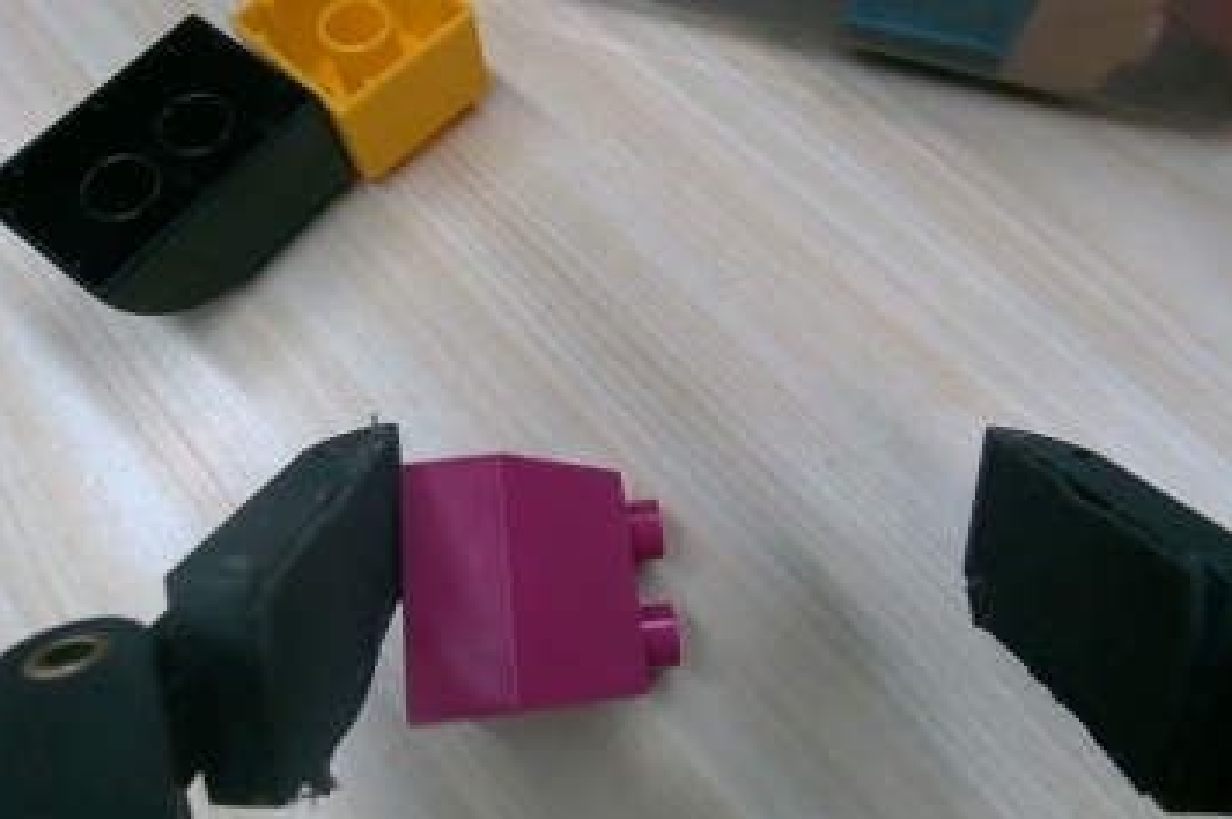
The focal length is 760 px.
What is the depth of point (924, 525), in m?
0.13
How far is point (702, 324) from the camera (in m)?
0.14
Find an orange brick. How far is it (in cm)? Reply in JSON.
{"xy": [359, 53], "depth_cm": 13.3}
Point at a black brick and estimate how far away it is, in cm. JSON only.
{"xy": [164, 164], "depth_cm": 12.6}
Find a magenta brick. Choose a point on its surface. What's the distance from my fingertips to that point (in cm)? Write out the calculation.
Where the fingertips would meet: pixel (679, 460), depth ≈ 11.2 cm
Magenta brick: pixel (518, 577), depth ≈ 9.8 cm
Ahead = object depth − fingertip depth = 9.8 − 11.2 = -1.4 cm
Right of the fingertips ≈ -2.2 cm
Down from the fingertips ≈ 1.4 cm
Straight-line distance = √(ahead² + right² + down²) = √((-1.4)² + (-2.2)² + 1.4²) = 3.0 cm
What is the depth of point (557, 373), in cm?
13.5
